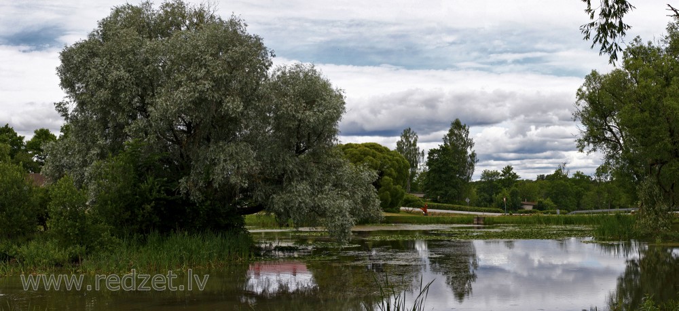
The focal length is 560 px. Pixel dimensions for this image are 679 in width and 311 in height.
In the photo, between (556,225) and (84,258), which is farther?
(556,225)

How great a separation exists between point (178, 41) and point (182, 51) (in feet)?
1.90

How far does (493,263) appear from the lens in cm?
2189

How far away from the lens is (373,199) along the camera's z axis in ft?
81.6

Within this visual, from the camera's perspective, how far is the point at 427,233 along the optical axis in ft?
127

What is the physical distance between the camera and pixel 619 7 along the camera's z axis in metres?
11.5

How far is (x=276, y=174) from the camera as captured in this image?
22.8 metres

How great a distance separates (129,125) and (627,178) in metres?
27.3

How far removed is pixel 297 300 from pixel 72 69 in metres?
14.5

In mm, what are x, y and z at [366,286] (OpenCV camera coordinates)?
(776, 3708, 15898)

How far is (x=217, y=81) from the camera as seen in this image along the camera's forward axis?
20.9m

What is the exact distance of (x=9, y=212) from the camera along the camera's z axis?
67.1ft

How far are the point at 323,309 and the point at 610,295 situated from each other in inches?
296

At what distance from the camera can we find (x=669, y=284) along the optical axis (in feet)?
52.8

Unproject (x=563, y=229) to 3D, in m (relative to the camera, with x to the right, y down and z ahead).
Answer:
(17.14, 5.63, 43.03)

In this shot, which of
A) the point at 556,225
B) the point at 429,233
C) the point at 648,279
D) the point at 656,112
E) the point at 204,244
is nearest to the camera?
the point at 648,279

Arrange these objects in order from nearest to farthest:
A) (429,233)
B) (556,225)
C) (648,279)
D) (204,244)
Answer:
(648,279) < (204,244) < (429,233) < (556,225)

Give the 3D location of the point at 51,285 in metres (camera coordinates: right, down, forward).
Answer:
(-8.30, 3.74, 16.22)

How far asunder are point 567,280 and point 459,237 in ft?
58.1

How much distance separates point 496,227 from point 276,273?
1260 inches

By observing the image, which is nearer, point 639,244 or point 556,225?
point 639,244

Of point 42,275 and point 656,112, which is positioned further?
point 656,112

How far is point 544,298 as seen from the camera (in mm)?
14461
